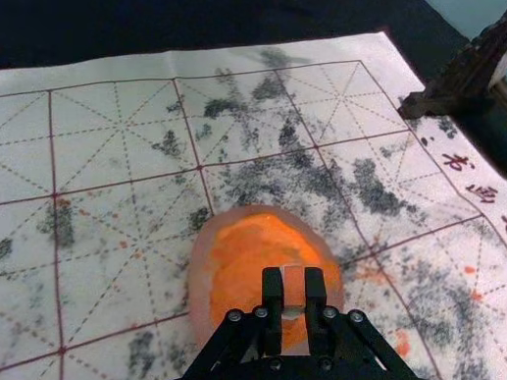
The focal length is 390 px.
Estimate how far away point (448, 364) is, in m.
0.228
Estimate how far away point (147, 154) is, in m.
0.289
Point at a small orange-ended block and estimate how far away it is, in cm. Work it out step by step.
Location: (294, 272)
Edges: (294, 265), (294, 306)
Span in the image = 306 - 265 = 41 px
Real span ≈ 1.6 cm
Distance from the camera = focal length · real span / span in the image = 390 · 1.6 / 41 = 15.2 cm
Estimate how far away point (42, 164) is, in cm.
26.8
